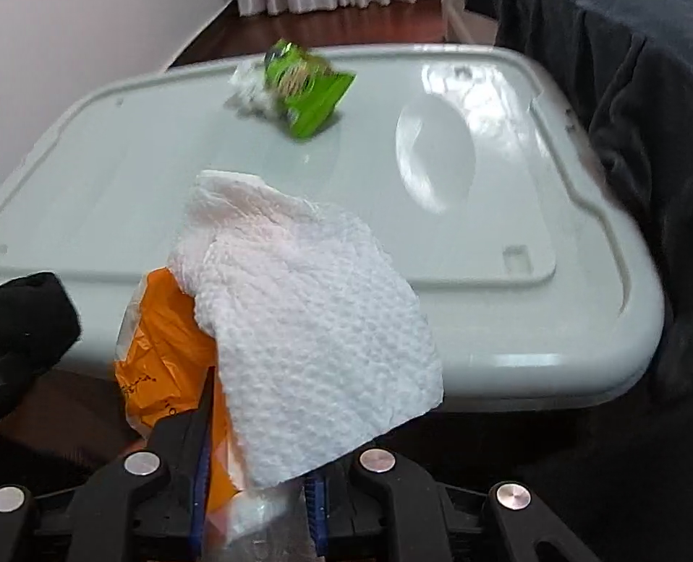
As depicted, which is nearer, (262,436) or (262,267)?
(262,436)

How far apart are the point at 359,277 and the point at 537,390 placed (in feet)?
0.539

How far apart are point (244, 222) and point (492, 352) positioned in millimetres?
164

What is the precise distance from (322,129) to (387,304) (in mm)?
340

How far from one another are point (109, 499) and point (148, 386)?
7.2 cm

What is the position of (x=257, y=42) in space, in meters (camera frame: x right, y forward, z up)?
(-0.337, 1.656, 1.006)

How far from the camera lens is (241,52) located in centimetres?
160.7

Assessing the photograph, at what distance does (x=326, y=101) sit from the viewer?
1.308ft

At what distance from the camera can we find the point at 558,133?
365mm

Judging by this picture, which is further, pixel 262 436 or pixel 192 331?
pixel 192 331

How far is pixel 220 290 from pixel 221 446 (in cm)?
4.1

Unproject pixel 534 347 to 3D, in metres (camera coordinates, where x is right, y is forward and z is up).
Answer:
(0.109, 0.236, -0.037)

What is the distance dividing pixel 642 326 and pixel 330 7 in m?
2.059

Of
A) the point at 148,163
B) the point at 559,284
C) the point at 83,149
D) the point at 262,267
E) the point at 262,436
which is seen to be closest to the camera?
the point at 262,436

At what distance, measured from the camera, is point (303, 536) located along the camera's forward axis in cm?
9.0

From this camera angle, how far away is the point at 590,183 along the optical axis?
1.042ft

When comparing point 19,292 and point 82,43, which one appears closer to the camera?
point 19,292

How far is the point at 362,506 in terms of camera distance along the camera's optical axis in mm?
73

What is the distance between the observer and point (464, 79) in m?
0.458

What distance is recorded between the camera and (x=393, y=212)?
0.325 m

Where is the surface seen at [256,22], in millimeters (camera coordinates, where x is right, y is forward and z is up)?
(-384, 1849, 1245)

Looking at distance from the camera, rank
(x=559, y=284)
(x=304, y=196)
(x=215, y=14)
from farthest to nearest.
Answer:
(x=215, y=14), (x=304, y=196), (x=559, y=284)

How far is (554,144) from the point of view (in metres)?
0.357
